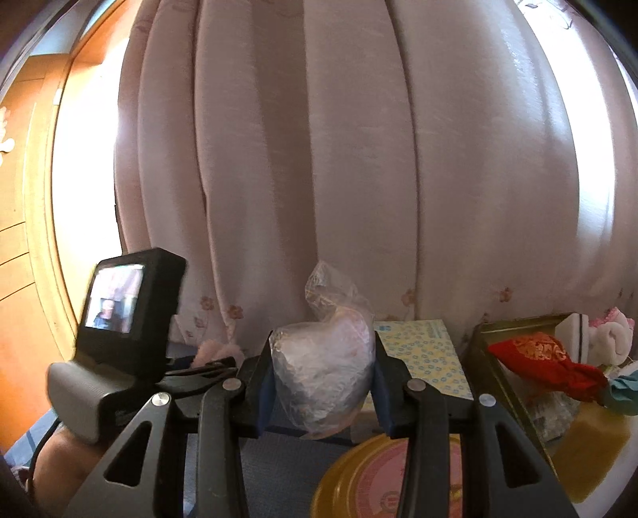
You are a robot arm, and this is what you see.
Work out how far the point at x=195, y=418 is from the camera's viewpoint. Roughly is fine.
63 millimeters
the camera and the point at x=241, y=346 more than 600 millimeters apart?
nope
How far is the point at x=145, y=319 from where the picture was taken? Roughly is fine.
98 millimeters
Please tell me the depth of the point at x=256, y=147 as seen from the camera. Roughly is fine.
191 millimeters
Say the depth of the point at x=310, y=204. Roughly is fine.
216 millimeters
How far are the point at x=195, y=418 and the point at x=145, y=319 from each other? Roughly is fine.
63 millimeters
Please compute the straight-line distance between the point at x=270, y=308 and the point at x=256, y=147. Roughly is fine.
161 millimeters
